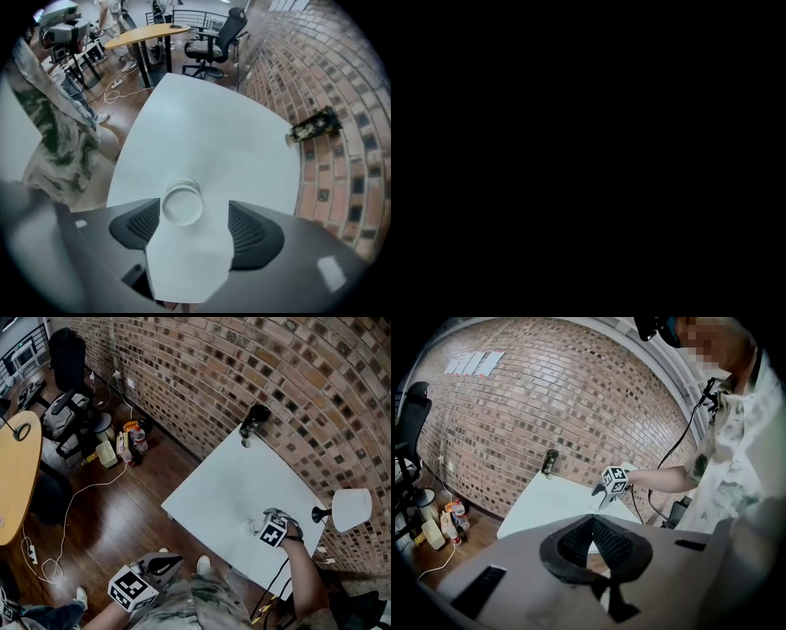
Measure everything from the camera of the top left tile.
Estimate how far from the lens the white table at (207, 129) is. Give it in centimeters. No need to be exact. 23 centimeters.
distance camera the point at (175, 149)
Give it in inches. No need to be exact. 8 inches.
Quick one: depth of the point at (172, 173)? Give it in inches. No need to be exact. 8 inches.
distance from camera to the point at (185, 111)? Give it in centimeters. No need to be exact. 24 centimeters.
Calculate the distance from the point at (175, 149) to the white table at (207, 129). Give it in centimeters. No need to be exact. 10 centimeters.
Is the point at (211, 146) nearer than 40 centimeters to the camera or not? Yes.
